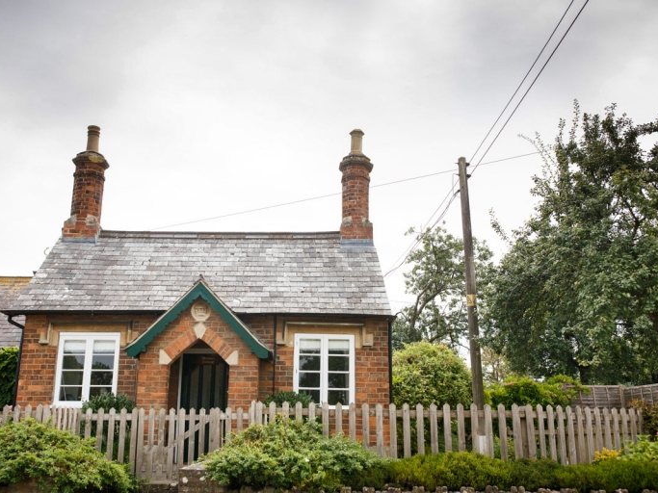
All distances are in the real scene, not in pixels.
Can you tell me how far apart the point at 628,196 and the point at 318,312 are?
26.5 ft

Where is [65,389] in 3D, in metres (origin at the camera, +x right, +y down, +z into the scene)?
(-6.07, 3.30, 13.02)

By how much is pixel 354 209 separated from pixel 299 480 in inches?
348

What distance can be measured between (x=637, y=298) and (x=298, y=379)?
815 centimetres

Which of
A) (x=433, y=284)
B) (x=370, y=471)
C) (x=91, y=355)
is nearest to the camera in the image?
(x=370, y=471)

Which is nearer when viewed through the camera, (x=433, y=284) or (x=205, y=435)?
(x=205, y=435)

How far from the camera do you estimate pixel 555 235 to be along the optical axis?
1519 cm

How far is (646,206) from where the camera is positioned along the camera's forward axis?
13438 mm

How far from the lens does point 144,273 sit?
14.6 meters

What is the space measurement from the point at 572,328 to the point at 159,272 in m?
10.4

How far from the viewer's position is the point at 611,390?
79.9 ft

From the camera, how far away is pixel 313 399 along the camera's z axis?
12987mm

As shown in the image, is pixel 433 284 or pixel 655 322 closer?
pixel 655 322

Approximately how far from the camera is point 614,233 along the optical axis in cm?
1439

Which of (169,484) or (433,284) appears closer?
(169,484)

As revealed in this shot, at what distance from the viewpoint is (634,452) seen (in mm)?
10645

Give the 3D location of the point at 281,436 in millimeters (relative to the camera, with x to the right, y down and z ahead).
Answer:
(-760, 3058, 9169)

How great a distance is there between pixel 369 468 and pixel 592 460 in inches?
185

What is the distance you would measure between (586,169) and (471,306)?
6.24 metres

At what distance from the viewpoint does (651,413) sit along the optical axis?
13742 mm

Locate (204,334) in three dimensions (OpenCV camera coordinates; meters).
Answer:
(-2.63, 1.86, 12.01)

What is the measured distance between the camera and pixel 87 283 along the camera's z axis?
14110 mm

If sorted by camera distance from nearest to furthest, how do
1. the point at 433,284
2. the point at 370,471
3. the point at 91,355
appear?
the point at 370,471
the point at 91,355
the point at 433,284
